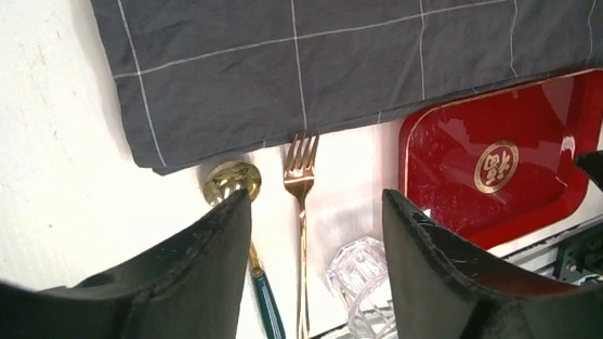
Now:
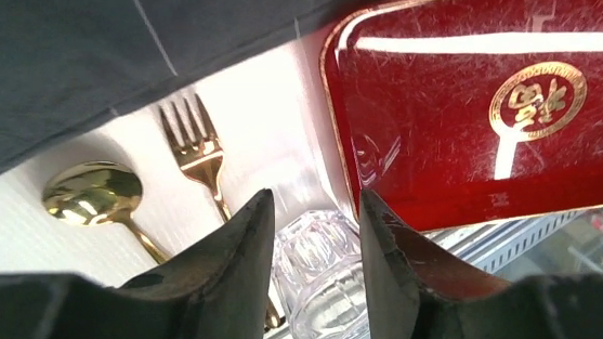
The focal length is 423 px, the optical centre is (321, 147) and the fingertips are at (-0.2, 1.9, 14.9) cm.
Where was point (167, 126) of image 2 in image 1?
[286, 158]
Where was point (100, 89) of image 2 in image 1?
[262, 127]
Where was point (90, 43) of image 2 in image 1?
[269, 100]
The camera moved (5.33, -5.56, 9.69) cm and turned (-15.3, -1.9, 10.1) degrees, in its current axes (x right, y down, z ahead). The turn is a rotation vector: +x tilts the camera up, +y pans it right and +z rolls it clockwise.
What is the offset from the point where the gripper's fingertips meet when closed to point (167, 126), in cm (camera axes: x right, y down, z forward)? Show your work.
Same point in image 1: (286, 158)
Lens distortion: small
With the camera's turn undone = (286, 158) rotated by (15.3, 1.9, -10.1) degrees = (292, 49)
Parallax in x = 292 - 167 = 125 px
Pixels from centre = 292 - 321 = -29 px
Depth = (focal length · move right - pixels from centre · move ahead) / parallax = (423 · 5.33 - (-29) · 9.69) / 125 = (2254.59 - (-281.01)) / 125 = 2535.6 / 125 = 20.3 cm
Right of the camera = (x - centre x) · depth / focal length = (167 - 321) · 20.3 / 423 = -7.4 cm
Down from the camera = (y - centre y) · depth / focal length = (126 - 147) · 20.3 / 423 = -1.0 cm
Offset = (right, down, depth) - fingertips = (-7.4, -1.0, 20.3) - (-0.2, 1.9, 14.9) = (-7.2, -2.9, 5.4) cm
Between the fingers? no
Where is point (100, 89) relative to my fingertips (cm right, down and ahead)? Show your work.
Same point in image 1: (262, 127)
Lens distortion: small
With the camera's turn undone = (262, 127) rotated by (15.3, 1.9, -10.1) degrees = (261, 21)
Parallax in x = 261 - 100 = 161 px
Pixels from centre = 261 - 321 = -60 px
Depth = (focal length · move right - pixels from centre · move ahead) / parallax = (423 · 5.33 - (-60) · 9.69) / 161 = (2254.59 - (-581.4)) / 161 = 2835.99 / 161 = 17.6 cm
Right of the camera = (x - centre x) · depth / focal length = (100 - 321) · 17.6 / 423 = -9.2 cm
Down from the camera = (y - centre y) · depth / focal length = (89 - 147) · 17.6 / 423 = -2.4 cm
Offset = (right, down, depth) - fingertips = (-9.2, -2.4, 17.6) - (-0.2, 1.9, 14.9) = (-9.0, -4.3, 2.7) cm
Between the fingers? no
